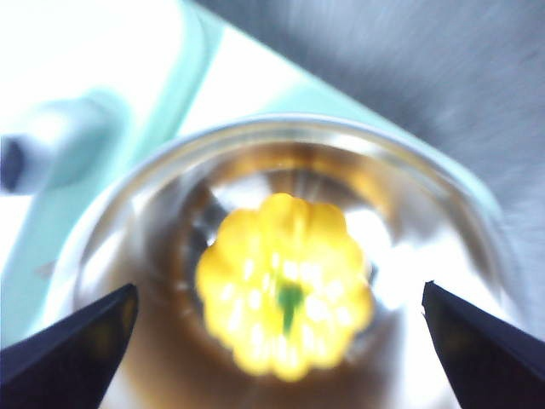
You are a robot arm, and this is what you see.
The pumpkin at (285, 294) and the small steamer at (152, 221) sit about 7 cm from each other.
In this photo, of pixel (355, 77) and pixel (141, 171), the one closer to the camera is pixel (141, 171).
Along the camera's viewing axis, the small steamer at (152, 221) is 18 cm out.
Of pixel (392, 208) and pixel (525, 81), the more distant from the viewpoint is pixel (525, 81).
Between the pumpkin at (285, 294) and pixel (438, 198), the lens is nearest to pixel (438, 198).
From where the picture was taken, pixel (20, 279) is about 17 cm away.
